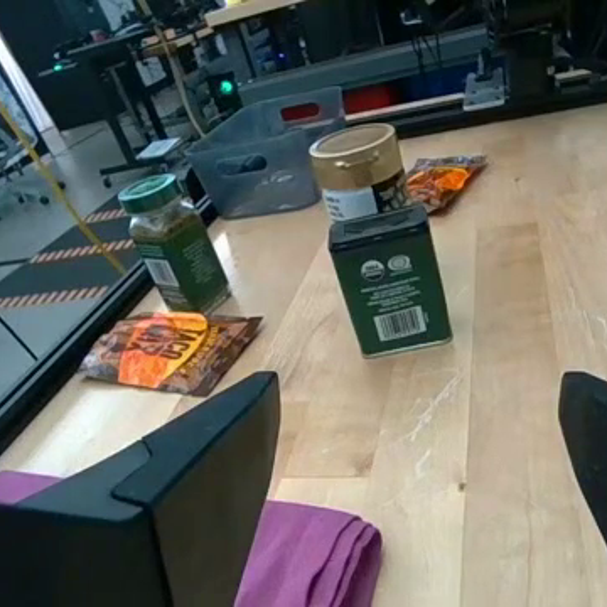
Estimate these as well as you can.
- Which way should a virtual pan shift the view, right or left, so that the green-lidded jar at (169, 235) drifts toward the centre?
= left
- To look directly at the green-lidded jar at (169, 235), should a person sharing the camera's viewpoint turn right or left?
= left
